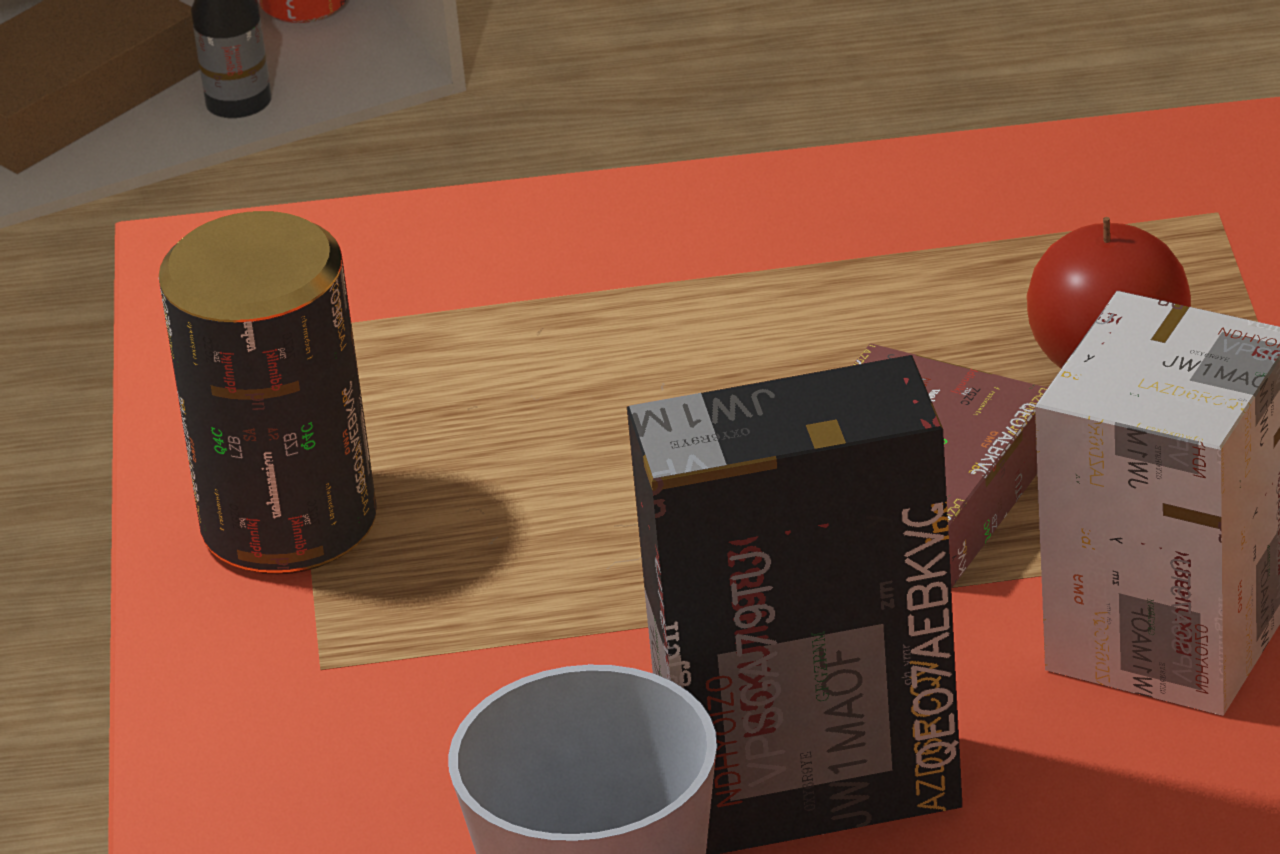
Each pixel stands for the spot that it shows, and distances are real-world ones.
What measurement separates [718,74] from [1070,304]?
5.574 feet

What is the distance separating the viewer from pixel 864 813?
5.584 ft

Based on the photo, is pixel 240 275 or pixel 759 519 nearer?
pixel 759 519

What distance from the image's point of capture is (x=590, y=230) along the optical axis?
2.00m

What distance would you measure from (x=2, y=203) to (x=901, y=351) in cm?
169.0

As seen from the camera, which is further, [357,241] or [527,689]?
[357,241]

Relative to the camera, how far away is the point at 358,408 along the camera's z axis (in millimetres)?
1825

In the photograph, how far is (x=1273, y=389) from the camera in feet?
5.60

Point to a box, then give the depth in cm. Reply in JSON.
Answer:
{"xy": [805, 595], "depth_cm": 164.2}

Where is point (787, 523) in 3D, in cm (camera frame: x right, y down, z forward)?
(4.8, 3.1, 162.3)

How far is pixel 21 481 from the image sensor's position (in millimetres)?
3226

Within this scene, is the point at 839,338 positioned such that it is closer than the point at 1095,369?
No

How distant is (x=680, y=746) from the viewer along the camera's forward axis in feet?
5.38

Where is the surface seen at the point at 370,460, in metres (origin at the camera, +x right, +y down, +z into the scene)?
(-0.102, 0.013, 1.894)

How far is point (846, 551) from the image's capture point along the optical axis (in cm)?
163.4

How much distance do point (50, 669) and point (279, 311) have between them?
4.377 ft

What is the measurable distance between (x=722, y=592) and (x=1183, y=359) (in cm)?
19.1

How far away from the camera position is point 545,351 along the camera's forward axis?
1941mm
